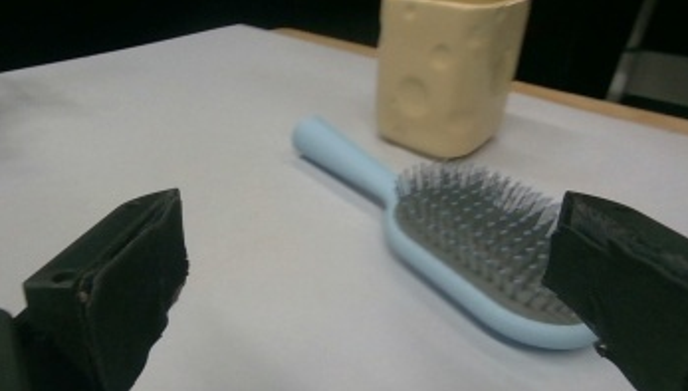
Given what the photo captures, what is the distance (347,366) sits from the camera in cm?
18.0

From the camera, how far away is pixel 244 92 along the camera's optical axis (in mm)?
444

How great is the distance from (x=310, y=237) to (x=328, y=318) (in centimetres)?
6.0

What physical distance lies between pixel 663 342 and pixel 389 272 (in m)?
0.164

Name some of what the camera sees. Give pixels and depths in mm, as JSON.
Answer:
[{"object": "hairbrush", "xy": [468, 235], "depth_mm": 212}]

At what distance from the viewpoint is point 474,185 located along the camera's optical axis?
0.793 feet

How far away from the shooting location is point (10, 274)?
21.7 cm

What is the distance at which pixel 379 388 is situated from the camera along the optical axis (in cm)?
17.3

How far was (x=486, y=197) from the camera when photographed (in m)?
0.233

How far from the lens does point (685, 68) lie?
56.91 inches

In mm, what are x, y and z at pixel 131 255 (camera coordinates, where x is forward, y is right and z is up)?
(68, -34, -10)

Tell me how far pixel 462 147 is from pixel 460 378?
17.8 centimetres

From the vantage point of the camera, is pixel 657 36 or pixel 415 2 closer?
pixel 415 2

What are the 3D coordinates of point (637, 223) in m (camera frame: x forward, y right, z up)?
(0.077, 0.051, -0.005)

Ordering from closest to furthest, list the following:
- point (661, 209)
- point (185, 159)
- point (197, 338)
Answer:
point (197, 338) → point (661, 209) → point (185, 159)

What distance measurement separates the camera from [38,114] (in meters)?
0.389

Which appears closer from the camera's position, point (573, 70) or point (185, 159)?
point (185, 159)

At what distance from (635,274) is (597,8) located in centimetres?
194.7
